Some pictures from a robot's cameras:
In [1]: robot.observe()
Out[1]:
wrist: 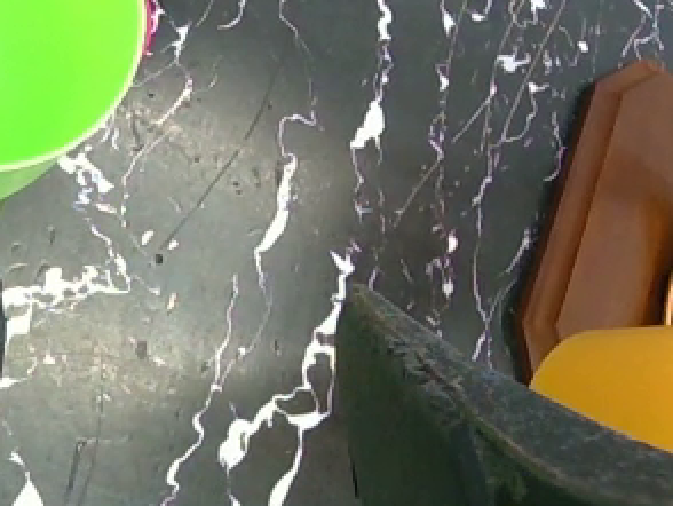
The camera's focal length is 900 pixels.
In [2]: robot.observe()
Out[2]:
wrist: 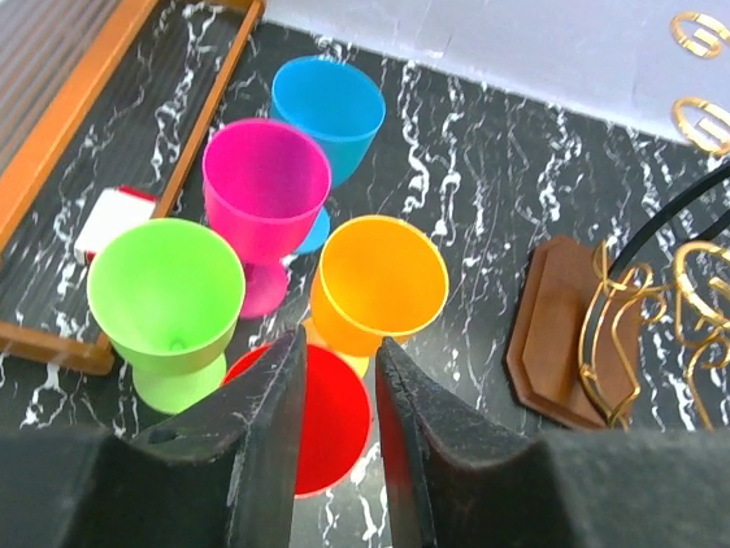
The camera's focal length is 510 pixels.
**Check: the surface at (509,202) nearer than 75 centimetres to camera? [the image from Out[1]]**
yes

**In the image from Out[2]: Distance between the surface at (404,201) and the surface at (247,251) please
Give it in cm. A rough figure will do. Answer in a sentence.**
The estimated distance from the surface at (247,251) to the surface at (404,201) is 26 centimetres.

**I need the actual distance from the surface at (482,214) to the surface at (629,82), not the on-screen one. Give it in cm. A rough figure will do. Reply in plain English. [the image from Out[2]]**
Straight-line distance, the surface at (482,214) to the surface at (629,82): 32 centimetres.

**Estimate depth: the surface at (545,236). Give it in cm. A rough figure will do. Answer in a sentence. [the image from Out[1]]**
The surface at (545,236) is at a depth of 47 centimetres.

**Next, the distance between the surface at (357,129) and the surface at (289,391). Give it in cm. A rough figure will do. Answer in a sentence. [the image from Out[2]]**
As the crow flies, the surface at (357,129) to the surface at (289,391) is 33 centimetres.

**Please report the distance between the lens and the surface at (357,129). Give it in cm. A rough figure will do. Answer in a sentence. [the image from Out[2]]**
Looking through the camera, the surface at (357,129) is about 41 centimetres away.

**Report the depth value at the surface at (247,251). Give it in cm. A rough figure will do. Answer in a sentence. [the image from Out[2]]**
In camera coordinates, the surface at (247,251) has a depth of 35 centimetres.

